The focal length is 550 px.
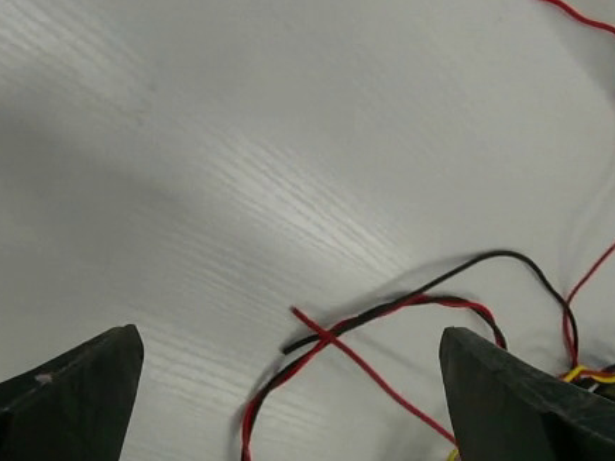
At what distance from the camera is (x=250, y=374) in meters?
0.27

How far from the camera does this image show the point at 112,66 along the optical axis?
214mm

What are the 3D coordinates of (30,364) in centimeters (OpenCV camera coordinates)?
(-11.4, 5.5, 22.3)

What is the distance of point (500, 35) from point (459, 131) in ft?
0.17

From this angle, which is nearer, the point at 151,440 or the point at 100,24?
the point at 100,24

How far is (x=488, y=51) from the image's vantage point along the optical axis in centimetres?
28.6

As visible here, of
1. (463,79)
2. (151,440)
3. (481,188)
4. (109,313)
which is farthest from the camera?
(481,188)

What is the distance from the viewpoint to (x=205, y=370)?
25.7 cm

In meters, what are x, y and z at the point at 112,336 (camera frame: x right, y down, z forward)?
(-0.048, 0.026, 0.133)

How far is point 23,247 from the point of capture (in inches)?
8.40

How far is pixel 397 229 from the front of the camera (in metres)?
0.28

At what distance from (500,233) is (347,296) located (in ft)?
0.33

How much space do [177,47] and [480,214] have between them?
0.18 meters

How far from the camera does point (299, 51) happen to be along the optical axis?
24.4 cm

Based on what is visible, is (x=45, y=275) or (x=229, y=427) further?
(x=229, y=427)

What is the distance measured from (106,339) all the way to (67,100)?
0.380ft

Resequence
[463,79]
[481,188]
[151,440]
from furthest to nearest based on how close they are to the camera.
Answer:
[481,188] → [463,79] → [151,440]

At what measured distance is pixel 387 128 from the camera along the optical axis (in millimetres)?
271

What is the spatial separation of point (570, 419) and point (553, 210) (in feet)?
0.91

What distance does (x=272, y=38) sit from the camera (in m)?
0.24

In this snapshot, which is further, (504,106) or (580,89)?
(580,89)

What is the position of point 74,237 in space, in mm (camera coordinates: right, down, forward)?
(-93, 3, 220)

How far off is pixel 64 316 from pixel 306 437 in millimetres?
142
